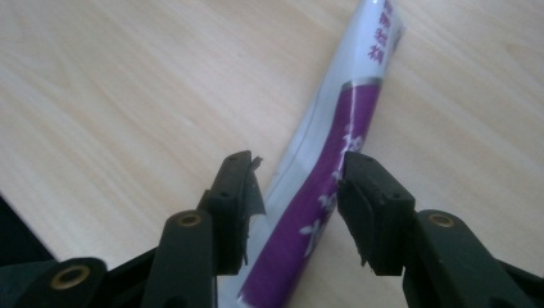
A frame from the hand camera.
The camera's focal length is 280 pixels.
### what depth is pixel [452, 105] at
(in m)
About 0.157 m.

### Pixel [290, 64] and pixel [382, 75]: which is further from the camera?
Pixel [290, 64].

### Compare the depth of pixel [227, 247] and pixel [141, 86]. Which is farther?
Pixel [141, 86].

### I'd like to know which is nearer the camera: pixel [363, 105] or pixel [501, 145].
Pixel [363, 105].

